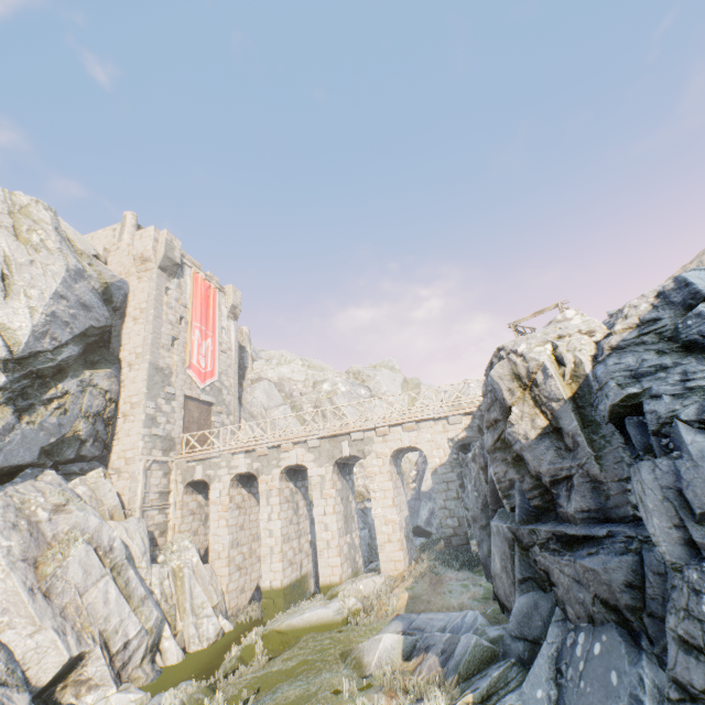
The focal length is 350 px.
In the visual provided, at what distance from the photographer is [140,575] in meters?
14.6

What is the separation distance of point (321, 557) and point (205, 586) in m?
5.65

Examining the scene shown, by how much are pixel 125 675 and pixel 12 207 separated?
20394mm

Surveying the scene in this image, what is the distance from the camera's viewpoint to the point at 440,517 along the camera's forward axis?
1598 centimetres

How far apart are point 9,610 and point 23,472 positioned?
5473 millimetres

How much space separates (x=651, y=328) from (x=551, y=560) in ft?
17.0

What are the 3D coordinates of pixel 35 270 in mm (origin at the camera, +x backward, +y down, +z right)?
(-15555, -3621, -13975)

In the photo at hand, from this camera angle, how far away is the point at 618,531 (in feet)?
20.3

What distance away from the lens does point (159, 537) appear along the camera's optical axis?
18.6 metres

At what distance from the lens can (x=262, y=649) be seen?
1125 centimetres

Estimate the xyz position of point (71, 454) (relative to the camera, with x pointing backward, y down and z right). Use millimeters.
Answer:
(-16250, 4697, -12975)

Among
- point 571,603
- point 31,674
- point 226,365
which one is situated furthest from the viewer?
point 226,365

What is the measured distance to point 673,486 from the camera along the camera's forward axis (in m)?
5.08

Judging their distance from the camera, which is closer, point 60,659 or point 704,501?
point 704,501

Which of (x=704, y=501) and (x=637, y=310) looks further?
(x=637, y=310)

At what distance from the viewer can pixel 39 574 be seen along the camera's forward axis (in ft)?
37.8

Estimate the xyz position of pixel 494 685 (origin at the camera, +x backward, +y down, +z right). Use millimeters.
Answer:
(-7082, 6695, 2844)

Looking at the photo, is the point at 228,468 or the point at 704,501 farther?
the point at 228,468

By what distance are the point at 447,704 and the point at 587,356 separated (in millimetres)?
7352

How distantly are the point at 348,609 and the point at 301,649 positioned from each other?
2.20 meters

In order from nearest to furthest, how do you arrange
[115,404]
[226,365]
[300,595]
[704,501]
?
1. [704,501]
2. [300,595]
3. [115,404]
4. [226,365]

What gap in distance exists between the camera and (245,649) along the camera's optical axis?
11.3 metres

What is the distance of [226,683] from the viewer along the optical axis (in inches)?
380
